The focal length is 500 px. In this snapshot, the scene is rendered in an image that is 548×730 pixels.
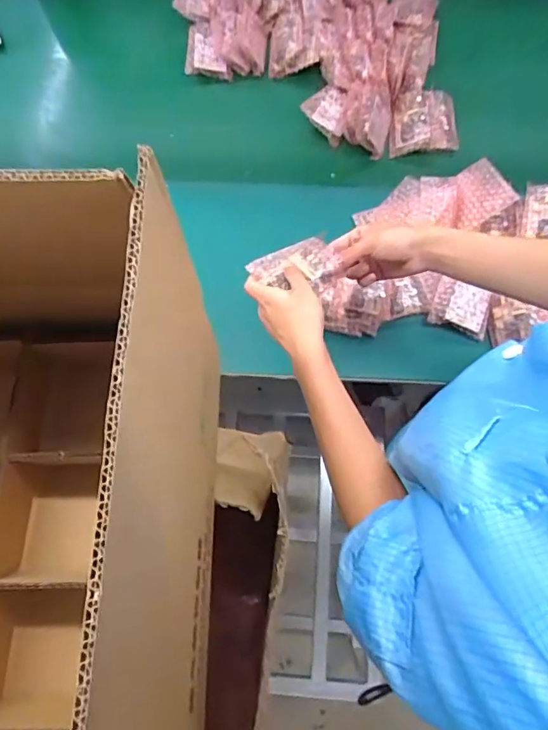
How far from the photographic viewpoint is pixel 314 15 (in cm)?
99.7

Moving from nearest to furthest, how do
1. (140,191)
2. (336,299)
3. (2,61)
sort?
1. (140,191)
2. (336,299)
3. (2,61)

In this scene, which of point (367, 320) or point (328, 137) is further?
point (328, 137)

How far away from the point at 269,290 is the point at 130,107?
686mm

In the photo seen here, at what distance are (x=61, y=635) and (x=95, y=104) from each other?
3.133ft

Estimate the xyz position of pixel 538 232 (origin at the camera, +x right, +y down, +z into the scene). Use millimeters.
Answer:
(420, -210, 800)

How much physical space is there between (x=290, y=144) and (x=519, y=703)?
0.93m

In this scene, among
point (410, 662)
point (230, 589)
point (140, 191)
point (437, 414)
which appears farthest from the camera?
point (230, 589)

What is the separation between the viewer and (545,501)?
24.7 centimetres

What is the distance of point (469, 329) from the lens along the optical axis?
2.622 ft

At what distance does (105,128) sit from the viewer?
1.03 metres

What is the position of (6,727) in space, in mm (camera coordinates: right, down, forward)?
(-223, 303, 419)

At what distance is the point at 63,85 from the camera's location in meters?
1.01

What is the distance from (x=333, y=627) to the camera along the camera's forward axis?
129.1 cm

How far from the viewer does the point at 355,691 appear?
3.296ft

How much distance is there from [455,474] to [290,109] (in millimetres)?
851

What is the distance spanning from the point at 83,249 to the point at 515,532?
1.072 ft

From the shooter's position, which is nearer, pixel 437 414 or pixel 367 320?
pixel 437 414

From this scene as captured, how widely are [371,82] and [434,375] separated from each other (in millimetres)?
541

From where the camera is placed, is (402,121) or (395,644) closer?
(395,644)

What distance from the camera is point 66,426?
54.5cm

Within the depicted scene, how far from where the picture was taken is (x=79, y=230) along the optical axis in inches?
13.01

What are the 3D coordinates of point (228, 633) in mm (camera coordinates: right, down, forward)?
(-77, 455, 849)
